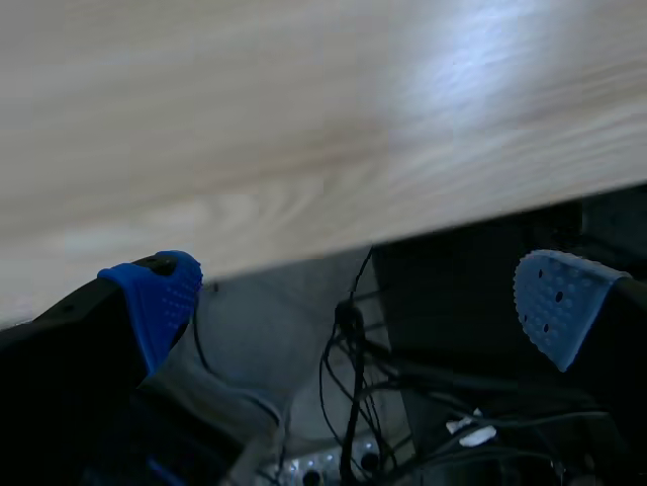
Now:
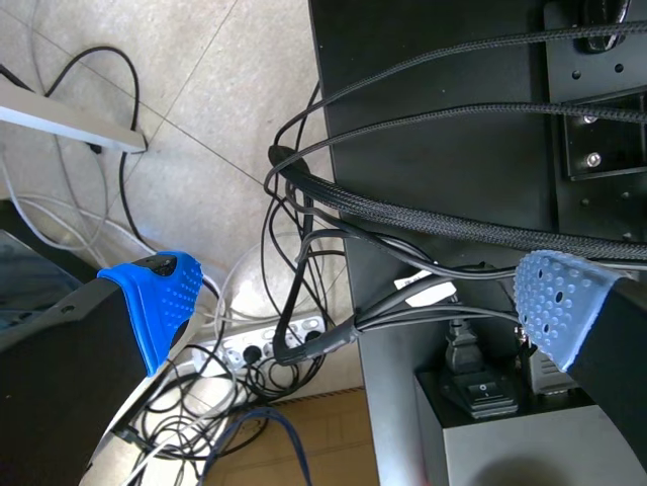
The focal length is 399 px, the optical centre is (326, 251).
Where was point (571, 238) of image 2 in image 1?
[580, 389]
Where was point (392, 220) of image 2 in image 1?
[437, 377]
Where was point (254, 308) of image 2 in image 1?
[311, 432]
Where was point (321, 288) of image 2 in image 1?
[373, 410]
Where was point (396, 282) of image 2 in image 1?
[448, 426]
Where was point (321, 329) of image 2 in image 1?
[376, 451]
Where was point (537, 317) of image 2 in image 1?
on the gripper
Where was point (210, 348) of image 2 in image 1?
[273, 475]
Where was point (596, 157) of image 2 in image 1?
hidden
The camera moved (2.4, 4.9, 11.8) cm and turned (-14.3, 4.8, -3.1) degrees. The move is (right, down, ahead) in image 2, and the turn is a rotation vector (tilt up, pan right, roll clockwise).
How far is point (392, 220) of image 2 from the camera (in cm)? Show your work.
Same point in image 1: (437, 377)
Lens distortion: small
Without the rotation = (437, 377) rotated by (14.3, -4.8, 3.1) degrees = (393, 277)
Parallax in y = 277 - 220 = 57 px
Pixels from centre = 277 - 251 = 26 px
Depth = (focal length * move down - pixels from centre * move ahead) / parallax = (399 * 4.9 - 26 * 11.8) / 57 = (1955.1 - 306.8) / 57 = 1648.3 / 57 = 28.9 cm
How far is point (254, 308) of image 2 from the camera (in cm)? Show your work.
Same point in image 1: (311, 432)
Lens distortion: small
Without the rotation = (311, 432) rotated by (14.3, -4.8, 3.1) degrees = (273, 321)
Parallax in x = 273 - 254 = 19 px
Pixels from centre = 273 - 326 = -53 px
Depth = (focal length * move right - pixels from centre * move ahead) / parallax = (399 * 2.4 - (-53) * 11.8) / 19 = (957.6 - (-625.4)) / 19 = 1583 / 19 = 83.3 cm
